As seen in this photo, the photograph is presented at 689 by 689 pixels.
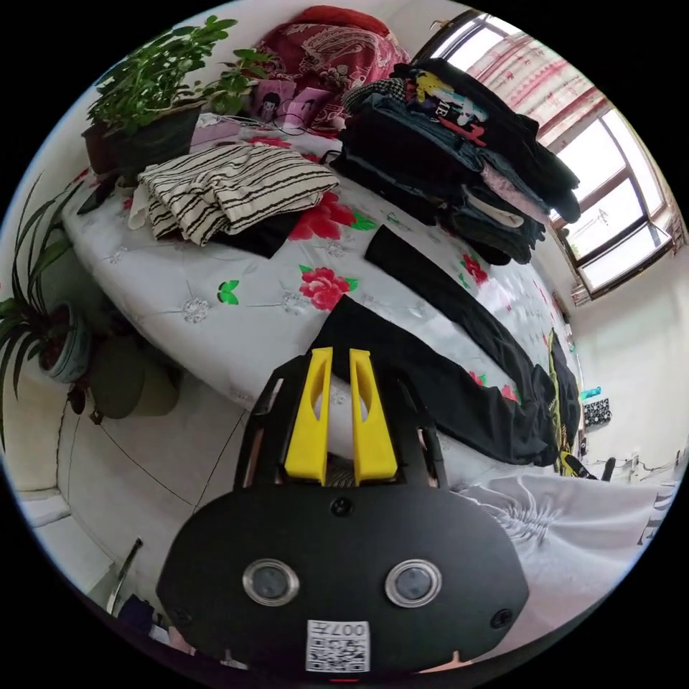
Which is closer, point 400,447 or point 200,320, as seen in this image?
point 400,447

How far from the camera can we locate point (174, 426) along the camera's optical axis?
1.788 ft

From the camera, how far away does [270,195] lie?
0.181m

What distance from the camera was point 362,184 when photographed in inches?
14.32

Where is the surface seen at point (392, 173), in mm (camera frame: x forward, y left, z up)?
(337, -99, 387)

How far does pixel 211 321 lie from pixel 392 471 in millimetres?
197

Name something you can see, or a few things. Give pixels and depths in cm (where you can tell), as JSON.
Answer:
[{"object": "black pants", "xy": [430, 373]}, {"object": "flowered bed", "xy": [165, 280]}, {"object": "striped garment", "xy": [230, 186], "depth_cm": 15.6}]

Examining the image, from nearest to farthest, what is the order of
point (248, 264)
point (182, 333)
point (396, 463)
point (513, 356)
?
point (396, 463) < point (182, 333) < point (248, 264) < point (513, 356)

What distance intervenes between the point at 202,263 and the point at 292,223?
12.9 centimetres

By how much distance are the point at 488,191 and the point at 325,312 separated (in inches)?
19.89

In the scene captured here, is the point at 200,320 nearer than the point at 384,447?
No

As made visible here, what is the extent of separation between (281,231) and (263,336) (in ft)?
0.452

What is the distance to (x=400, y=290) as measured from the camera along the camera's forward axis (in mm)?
292

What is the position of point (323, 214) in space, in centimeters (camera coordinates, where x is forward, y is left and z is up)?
(28.2, 3.9, 21.7)

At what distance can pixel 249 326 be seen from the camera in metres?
0.184

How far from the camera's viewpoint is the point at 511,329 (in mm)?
449

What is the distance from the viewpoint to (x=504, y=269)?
0.600m

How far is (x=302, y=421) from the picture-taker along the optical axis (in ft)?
0.249
